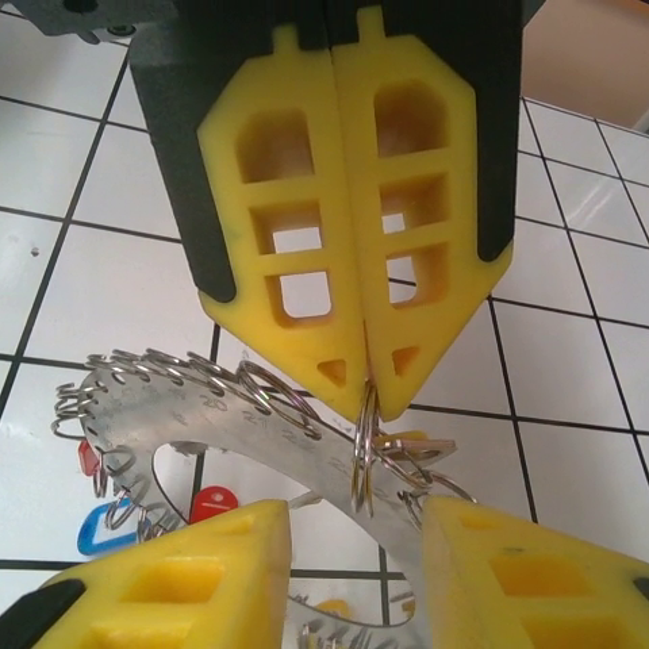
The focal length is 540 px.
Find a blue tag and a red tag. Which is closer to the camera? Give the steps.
Blue tag: at (89, 546), depth ~ 24.1 cm
Red tag: at (212, 500), depth ~ 26.8 cm
Comparison: 24.1 < 26.8
Answer: blue tag
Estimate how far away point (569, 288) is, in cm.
44.8
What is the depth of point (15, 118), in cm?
36.4
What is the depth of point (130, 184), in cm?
36.3
